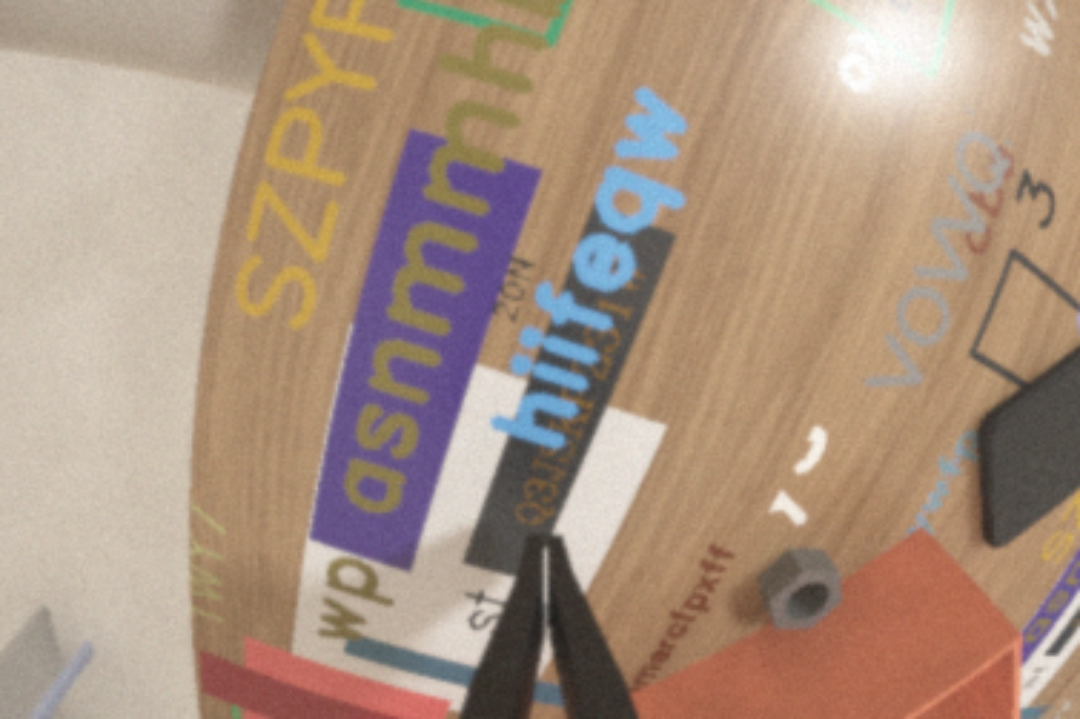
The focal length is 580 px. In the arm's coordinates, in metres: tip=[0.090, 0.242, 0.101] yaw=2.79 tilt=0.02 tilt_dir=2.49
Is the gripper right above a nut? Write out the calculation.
Nut: pixel (809, 600)
Where the gripper would land: (543, 525)
Offset right in the image ≈ 0.093 m
Offset up in the image ≈ -0.035 m
Image right, in the arm's axes = (cos(yaw), sin(yaw)) = (cos(2.79), sin(2.79)) = (-0.939, 0.344)
Image up, in the arm's axes = (-sin(yaw), cos(yaw)) = (-0.344, -0.939)
Move = offset right × image right + offset up × image up = 0.093 × (-0.939, 0.344) + (-0.035) × (-0.344, -0.939) = (-0.075, 0.065) m
Target = tip + move = (0.090, 0.242) + (-0.075, 0.065) = (0.015, 0.307) m
Length of the move = √((-0.075)² + 0.065²) = 0.099 m
Lined up (within 0.02 m)? 0.099 ≥ 0.02, so no
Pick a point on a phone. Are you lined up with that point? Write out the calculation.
Phone: pixel (1075, 416)
Where the gripper would land: (543, 525)
Offset right in the image ≈ 0.207 m
Offset up in the image ≈ 0.030 m
Image right, in the arm's axes = (cos(yaw), sin(yaw)) = (cos(2.79), sin(2.79)) = (-0.939, 0.344)
Image up, in the arm's axes = (-sin(yaw), cos(yaw)) = (-0.344, -0.939)
Move = offset right × image right + offset up × image up = 0.207 × (-0.939, 0.344) + 0.030 × (-0.344, -0.939) = (-0.205, 0.043) m
Target = tip + move = (0.090, 0.242) + (-0.205, 0.043) = (-0.115, 0.285) m
Length of the move = √((-0.205)² + 0.043²) = 0.209 m
Lined up (within 0.02 m)? 0.209 ≥ 0.02, so no
